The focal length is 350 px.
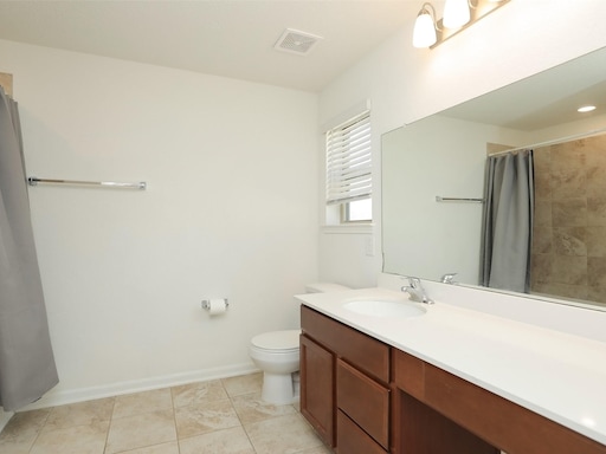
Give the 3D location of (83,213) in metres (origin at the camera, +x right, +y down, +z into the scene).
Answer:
(-1.46, -0.09, 2.30)

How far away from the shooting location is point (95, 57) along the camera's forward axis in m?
2.32

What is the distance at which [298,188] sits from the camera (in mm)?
2893

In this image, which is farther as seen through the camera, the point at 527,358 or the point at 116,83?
the point at 116,83

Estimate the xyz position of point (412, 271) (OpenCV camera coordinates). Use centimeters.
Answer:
(61, 25, 192)

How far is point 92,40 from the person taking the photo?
84.1 inches

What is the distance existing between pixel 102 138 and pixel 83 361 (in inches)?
58.6

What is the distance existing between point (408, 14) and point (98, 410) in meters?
2.95

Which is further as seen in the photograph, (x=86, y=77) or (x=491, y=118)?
(x=86, y=77)

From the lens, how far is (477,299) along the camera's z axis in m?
1.53

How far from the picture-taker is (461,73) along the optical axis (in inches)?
63.7

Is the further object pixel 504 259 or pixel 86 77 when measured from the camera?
pixel 86 77

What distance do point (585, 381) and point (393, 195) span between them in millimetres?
1362

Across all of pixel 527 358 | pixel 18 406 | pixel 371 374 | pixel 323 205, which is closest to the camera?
pixel 527 358

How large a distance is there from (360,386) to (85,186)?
2.10 meters

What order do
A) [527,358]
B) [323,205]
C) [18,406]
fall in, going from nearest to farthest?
[527,358]
[18,406]
[323,205]

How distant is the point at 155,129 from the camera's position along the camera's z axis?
2471mm

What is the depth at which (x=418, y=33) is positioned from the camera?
5.46ft

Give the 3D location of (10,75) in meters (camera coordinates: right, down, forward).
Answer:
(-1.81, -0.94, 2.15)

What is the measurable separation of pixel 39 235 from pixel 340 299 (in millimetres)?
1944

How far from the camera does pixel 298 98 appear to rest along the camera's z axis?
290 cm

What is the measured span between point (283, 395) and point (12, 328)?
1561 millimetres

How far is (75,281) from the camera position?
2282mm
